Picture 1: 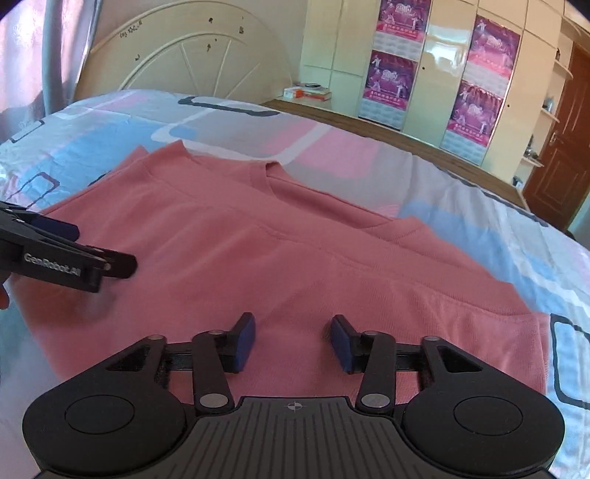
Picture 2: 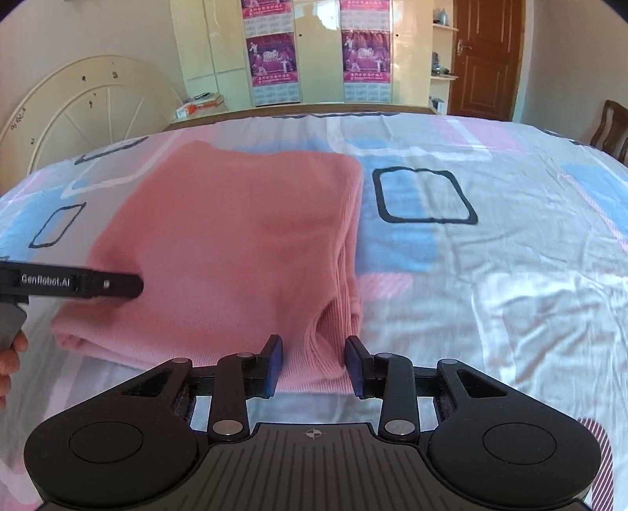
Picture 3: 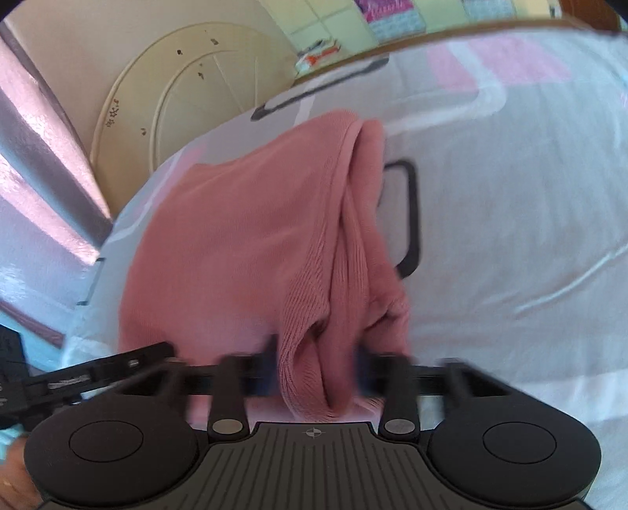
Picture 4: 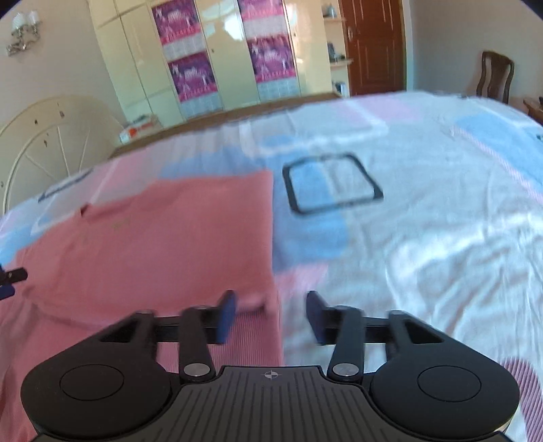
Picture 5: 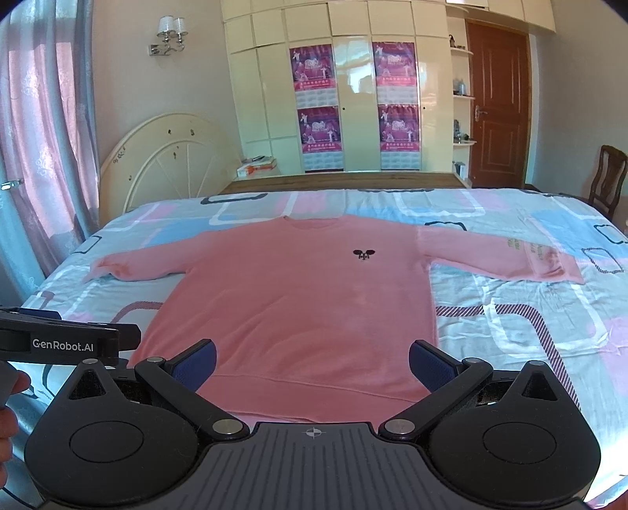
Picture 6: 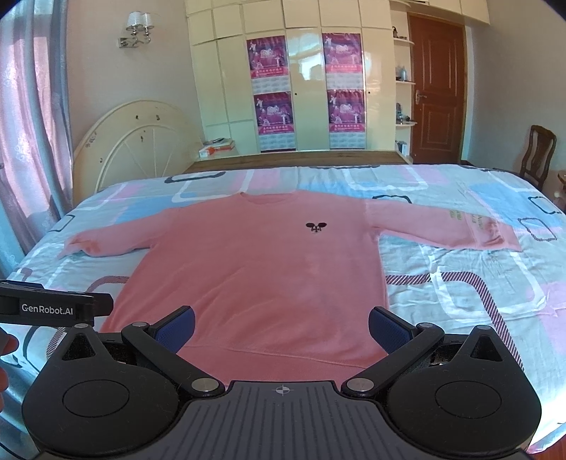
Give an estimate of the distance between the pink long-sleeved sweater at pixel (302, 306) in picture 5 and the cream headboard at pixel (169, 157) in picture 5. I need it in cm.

161.7 centimetres.

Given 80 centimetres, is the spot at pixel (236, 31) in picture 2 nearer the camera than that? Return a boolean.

False

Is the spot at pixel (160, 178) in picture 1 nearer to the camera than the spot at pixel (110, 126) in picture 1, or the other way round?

The spot at pixel (160, 178) in picture 1.

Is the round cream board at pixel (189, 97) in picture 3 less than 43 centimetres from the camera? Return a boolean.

False

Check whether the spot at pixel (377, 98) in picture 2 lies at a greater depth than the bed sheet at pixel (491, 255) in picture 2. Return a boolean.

True

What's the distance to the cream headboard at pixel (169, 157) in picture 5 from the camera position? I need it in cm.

158.3 centimetres.

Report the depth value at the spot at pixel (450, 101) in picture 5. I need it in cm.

224.7 centimetres.

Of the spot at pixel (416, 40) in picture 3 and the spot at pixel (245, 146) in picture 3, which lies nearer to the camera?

The spot at pixel (245, 146) in picture 3.

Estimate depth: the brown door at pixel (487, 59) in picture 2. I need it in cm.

201.3 centimetres.

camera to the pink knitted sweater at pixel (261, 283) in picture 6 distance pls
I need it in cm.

45.4 centimetres.

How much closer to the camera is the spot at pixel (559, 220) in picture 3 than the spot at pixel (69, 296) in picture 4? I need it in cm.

11.3 centimetres.

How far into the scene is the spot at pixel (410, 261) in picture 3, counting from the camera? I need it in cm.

16.3 centimetres.

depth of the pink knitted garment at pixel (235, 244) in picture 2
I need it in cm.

20.0 centimetres.

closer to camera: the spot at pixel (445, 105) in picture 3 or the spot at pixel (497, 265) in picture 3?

The spot at pixel (497, 265) in picture 3.

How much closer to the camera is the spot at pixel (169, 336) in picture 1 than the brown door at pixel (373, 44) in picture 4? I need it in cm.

207.3 centimetres.

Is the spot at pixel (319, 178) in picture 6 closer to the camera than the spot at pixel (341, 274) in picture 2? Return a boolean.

False

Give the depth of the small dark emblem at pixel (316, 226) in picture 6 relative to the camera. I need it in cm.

57.2 centimetres.

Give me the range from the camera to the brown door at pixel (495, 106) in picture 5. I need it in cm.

250.5 centimetres.

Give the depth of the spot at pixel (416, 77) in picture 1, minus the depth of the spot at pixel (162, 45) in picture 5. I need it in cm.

46.5 centimetres.

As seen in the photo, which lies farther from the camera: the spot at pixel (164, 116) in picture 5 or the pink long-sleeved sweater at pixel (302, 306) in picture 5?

The spot at pixel (164, 116) in picture 5.

